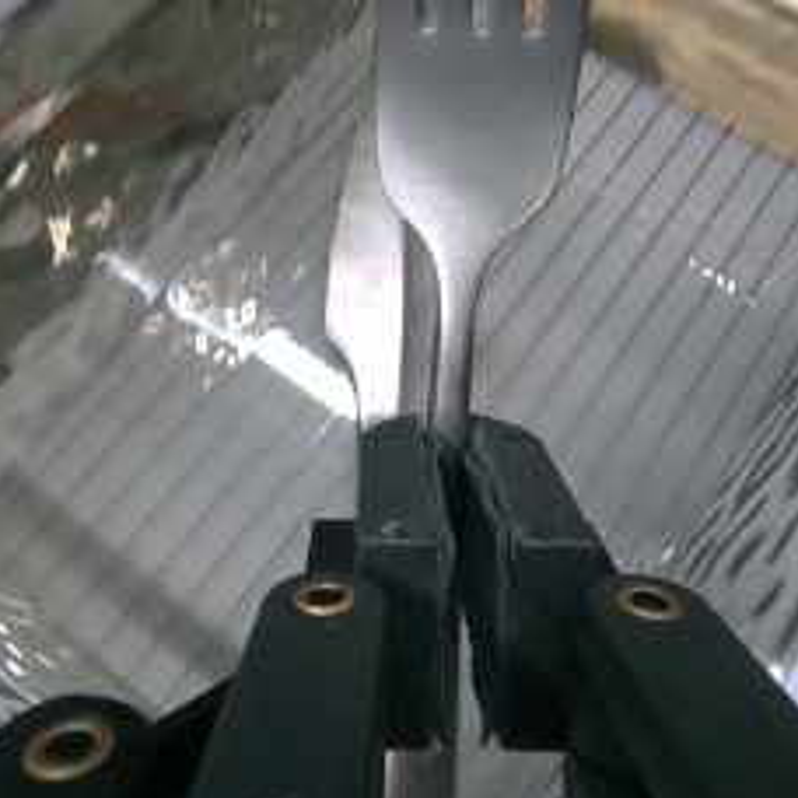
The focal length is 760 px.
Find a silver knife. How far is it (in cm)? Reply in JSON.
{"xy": [365, 271], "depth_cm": 20.5}
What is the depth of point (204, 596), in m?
0.181
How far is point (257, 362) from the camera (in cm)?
19.9
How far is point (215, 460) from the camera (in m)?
0.191
